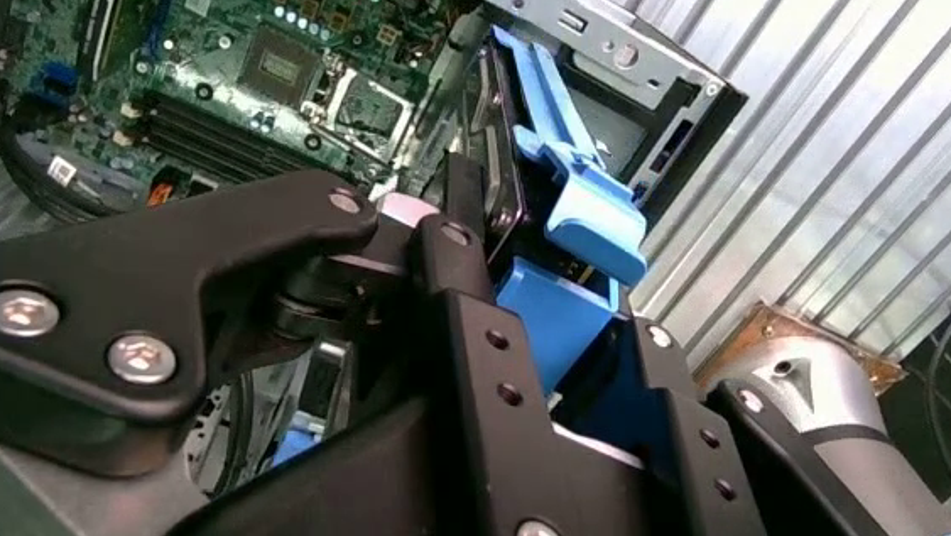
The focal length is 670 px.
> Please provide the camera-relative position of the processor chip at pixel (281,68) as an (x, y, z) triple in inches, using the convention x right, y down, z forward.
(-4.4, -5.1, 16.5)
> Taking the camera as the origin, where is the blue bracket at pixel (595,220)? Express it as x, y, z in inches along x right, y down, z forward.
(1.0, -0.4, 5.2)
